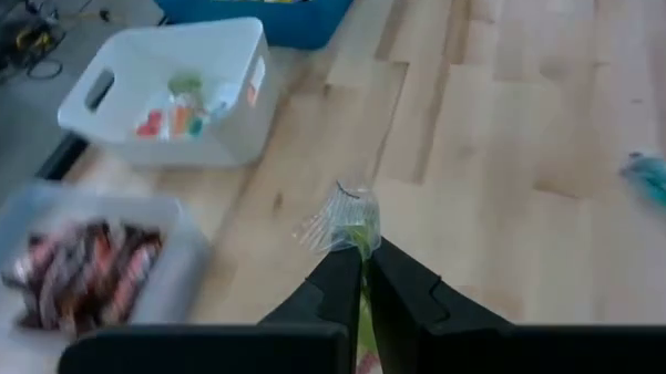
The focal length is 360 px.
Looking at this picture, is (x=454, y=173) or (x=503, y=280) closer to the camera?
(x=503, y=280)

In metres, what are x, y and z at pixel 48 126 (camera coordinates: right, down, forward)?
(-1.584, -0.336, 1.959)

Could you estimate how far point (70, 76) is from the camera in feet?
7.089

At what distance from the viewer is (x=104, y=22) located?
7.926ft

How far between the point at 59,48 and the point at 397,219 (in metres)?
2.957

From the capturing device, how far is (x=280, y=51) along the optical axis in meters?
0.460

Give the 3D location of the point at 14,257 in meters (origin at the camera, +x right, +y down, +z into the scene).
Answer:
(-0.296, 0.066, 0.328)

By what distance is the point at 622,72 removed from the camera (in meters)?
0.339

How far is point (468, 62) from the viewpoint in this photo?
0.385 metres

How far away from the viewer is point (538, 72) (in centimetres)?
35.9

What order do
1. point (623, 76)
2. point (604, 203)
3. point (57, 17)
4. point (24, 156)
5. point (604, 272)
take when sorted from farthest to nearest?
point (57, 17) > point (24, 156) > point (623, 76) > point (604, 203) > point (604, 272)

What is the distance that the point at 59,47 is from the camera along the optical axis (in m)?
2.374

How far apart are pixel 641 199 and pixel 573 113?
95 millimetres

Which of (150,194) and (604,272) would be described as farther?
(150,194)

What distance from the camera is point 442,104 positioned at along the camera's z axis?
363 millimetres

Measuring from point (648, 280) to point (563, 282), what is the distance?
2.10 inches

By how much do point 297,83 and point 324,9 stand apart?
0.288 ft

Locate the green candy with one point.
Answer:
(349,224)
